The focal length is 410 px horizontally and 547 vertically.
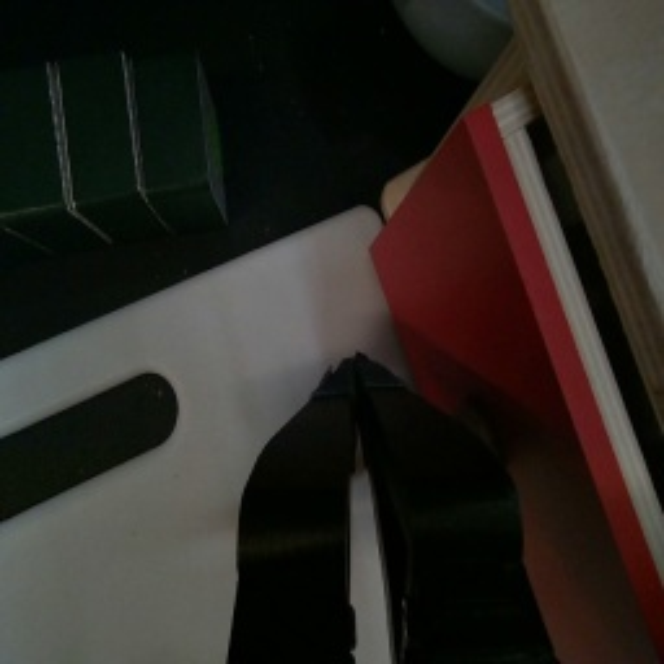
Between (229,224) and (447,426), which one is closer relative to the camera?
(447,426)

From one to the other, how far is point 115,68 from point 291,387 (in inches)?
3.86

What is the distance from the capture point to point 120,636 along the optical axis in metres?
0.150

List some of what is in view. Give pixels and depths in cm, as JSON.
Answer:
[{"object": "sushi roll", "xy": [105, 143], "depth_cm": 12.1}]

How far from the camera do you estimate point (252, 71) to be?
0.167 meters

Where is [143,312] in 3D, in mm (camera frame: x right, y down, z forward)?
(-72, -6, 156)

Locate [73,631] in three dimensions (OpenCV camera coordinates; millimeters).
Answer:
(-94, 83, 148)

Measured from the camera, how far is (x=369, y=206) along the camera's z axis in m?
0.169

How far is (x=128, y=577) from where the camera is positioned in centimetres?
15.2

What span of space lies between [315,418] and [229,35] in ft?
0.440

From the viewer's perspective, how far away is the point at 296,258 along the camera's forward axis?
0.160 m

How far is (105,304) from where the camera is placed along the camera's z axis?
15.6 cm

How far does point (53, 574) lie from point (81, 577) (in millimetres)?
10

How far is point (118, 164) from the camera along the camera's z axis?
0.396 feet

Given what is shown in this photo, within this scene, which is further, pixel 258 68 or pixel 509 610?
pixel 258 68

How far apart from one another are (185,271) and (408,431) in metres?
0.107

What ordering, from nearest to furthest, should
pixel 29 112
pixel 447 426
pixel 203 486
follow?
1. pixel 447 426
2. pixel 29 112
3. pixel 203 486

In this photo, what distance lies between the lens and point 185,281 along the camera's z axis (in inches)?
6.23
